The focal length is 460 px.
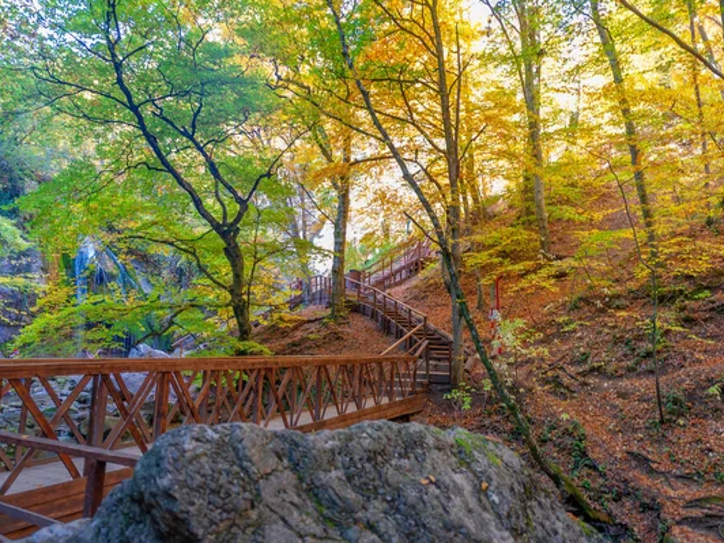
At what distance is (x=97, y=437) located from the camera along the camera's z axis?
3.98m

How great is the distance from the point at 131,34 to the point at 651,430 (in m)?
10.5

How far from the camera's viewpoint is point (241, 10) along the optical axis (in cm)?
873

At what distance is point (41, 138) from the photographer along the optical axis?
10.2m

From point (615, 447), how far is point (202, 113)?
8.78 m

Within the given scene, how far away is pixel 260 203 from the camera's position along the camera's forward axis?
13.5m

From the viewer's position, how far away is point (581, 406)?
8.25 m

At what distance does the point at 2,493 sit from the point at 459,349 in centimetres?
759

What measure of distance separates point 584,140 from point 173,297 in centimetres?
1064

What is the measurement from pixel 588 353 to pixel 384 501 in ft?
29.4

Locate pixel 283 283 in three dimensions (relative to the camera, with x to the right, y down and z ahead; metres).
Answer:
(-1.98, 0.31, 11.56)

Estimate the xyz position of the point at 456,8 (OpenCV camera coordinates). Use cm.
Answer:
(226, -630, 1114)

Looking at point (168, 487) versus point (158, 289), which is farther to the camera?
point (158, 289)

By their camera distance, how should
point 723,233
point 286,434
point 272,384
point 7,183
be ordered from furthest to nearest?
1. point 7,183
2. point 723,233
3. point 272,384
4. point 286,434

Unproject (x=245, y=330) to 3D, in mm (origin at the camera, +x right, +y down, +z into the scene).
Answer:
(-2344, 1176, 9179)

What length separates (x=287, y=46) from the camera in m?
9.67

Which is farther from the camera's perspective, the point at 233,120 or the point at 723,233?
the point at 723,233

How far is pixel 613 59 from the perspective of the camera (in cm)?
1068

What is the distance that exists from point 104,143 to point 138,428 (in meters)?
7.02

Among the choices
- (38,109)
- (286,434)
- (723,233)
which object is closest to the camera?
(286,434)

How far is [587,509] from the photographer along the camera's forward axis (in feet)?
18.8

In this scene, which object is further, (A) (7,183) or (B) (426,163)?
(A) (7,183)

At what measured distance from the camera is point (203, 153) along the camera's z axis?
8616mm
